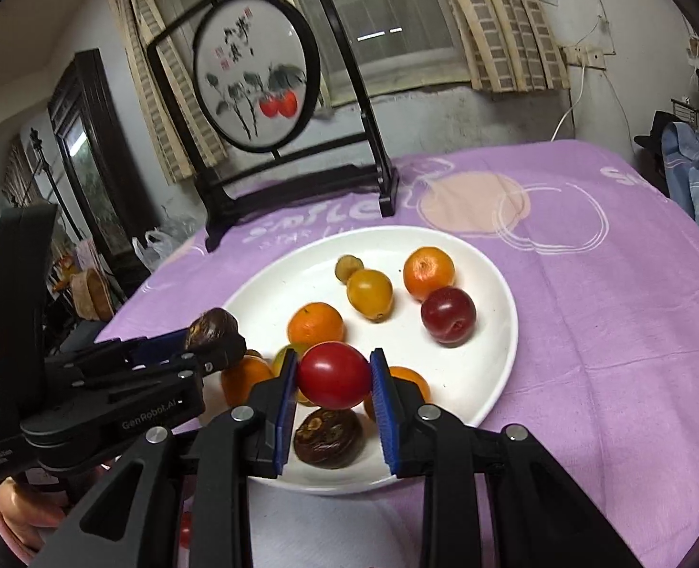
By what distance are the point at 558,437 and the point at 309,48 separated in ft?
1.516

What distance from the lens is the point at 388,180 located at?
0.425 metres

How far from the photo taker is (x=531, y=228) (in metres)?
0.271

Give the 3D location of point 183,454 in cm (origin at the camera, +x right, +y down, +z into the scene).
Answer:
(-4.5, 4.7, 6.2)

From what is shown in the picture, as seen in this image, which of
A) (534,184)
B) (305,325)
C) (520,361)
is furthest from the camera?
(534,184)

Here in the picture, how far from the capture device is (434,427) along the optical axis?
7.2 cm

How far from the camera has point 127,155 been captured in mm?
1133

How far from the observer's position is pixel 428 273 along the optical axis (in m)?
0.223

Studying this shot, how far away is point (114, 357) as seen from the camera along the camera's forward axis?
133 mm

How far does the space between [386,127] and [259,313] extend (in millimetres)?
919

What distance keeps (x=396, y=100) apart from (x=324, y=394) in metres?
1.047

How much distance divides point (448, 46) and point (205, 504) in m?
1.177

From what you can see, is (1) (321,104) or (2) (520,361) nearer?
(2) (520,361)

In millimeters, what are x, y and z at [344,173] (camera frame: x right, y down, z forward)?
(-7, -180, 457)

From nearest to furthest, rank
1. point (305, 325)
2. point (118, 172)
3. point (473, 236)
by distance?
point (305, 325)
point (473, 236)
point (118, 172)

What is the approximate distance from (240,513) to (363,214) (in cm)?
40.6

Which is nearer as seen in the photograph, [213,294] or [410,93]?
[213,294]

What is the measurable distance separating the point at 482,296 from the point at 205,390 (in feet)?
0.743

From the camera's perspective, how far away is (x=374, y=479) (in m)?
0.118

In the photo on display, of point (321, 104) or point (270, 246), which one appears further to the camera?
point (321, 104)

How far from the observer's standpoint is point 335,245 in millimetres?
317

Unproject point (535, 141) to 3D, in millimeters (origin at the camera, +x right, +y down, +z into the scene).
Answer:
(678, -512, 816)

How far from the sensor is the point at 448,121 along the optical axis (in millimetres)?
879
